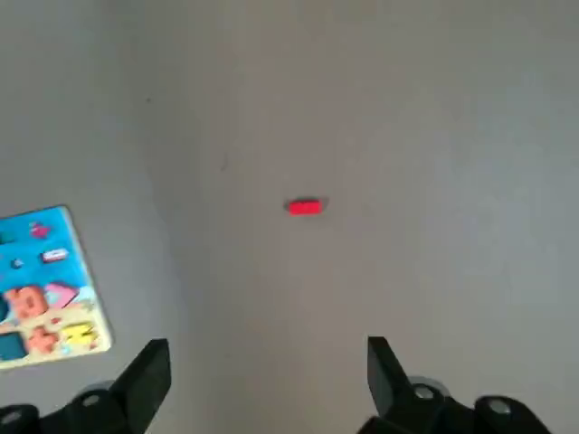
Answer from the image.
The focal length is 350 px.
[request] A puck slides from the board at 52,320 horizontally toward the left border of the image. Will it go over the image's central vertical line?
[reply] no
[request] To centre the board at 52,320 in the photo, should the camera be panned left or right?
[reply] left
